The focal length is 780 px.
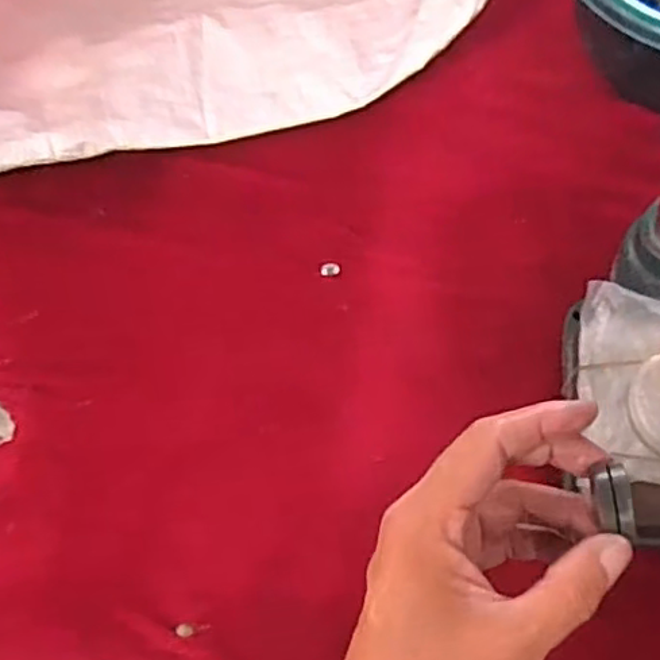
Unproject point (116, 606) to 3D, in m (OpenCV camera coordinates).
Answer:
(-0.109, 0.148, 0.424)

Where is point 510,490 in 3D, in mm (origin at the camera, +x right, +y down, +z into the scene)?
(76, 67, 312)

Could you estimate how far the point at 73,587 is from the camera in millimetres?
432

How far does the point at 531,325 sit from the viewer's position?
451 mm

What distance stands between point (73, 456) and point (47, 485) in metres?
0.020

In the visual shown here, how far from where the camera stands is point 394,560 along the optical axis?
0.264 m

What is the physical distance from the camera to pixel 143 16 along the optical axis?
0.594m

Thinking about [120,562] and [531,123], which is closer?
[120,562]

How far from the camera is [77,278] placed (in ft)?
1.724

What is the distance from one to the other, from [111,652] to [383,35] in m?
0.419

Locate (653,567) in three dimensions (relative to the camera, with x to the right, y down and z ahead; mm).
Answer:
(172, 126, 378)

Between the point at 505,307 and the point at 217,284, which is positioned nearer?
the point at 505,307

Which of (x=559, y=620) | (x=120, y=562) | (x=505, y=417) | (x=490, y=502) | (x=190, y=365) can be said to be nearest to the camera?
(x=559, y=620)

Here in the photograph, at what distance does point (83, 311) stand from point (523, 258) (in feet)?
0.877

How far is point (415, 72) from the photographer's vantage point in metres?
0.527

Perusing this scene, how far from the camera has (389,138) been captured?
52.2cm

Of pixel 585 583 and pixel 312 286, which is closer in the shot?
pixel 585 583

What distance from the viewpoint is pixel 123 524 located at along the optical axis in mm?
447

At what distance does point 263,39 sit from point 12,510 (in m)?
0.337

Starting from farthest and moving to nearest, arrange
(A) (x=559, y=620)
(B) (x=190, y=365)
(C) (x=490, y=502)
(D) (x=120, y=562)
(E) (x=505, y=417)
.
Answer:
(B) (x=190, y=365), (D) (x=120, y=562), (C) (x=490, y=502), (E) (x=505, y=417), (A) (x=559, y=620)

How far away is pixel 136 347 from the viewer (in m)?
0.501

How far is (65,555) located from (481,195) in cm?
31.6

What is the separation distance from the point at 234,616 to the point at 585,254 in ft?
0.944
